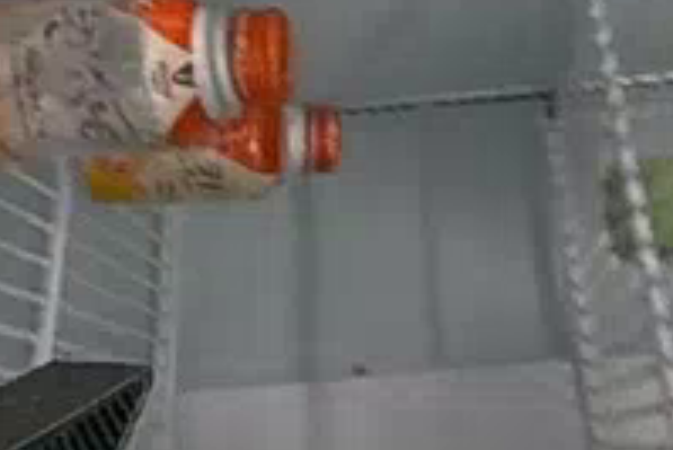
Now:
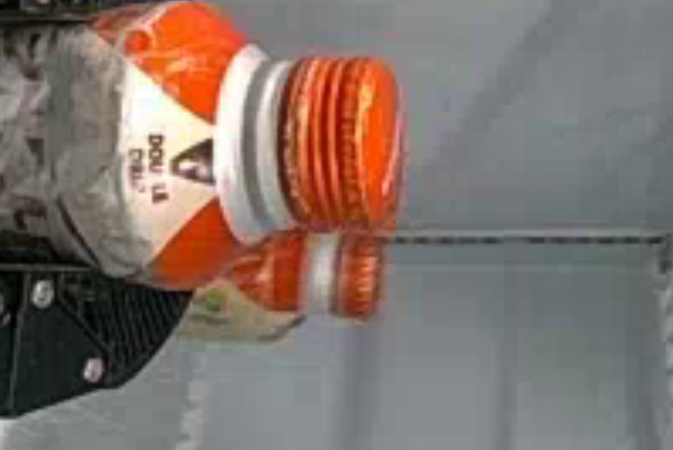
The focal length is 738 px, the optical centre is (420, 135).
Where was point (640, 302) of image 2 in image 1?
[534, 142]
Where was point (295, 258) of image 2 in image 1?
[274, 133]
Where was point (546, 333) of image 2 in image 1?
[459, 175]
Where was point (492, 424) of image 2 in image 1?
[422, 250]
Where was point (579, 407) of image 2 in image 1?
[490, 230]
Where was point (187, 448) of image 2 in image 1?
[172, 299]
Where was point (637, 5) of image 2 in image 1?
out of view
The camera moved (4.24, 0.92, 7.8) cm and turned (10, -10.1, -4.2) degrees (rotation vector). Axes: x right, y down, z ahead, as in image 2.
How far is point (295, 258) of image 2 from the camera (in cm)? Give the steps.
Same point in image 1: (274, 133)
Lens distortion: small
Without the rotation = (274, 133) rotated by (-10, 10.1, 4.2) degrees = (401, 256)
Parallax in x = 401 - 295 = 106 px
Pixels from centre = 401 - 420 = -19 px
Depth = (focal length * move right - pixels from centre * move ahead) / parallax = (738 * 4.24 - (-19) * 7.8) / 106 = (3129.12 - (-148.2)) / 106 = 3277.32 / 106 = 30.9 cm
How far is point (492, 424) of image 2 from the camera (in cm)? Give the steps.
Same point in image 1: (422, 250)
Lens distortion: small
Without the rotation = (422, 250) rotated by (-10, 10.1, 4.2) degrees = (543, 395)
Parallax in x = 543 - 492 = 51 px
Pixels from centre = 543 - 420 = 123 px
Depth = (focal length * move right - pixels from centre * move ahead) / parallax = (738 * 4.24 - 123 * 7.8) / 51 = (3129.12 - 959.4) / 51 = 2169.72 / 51 = 42.5 cm
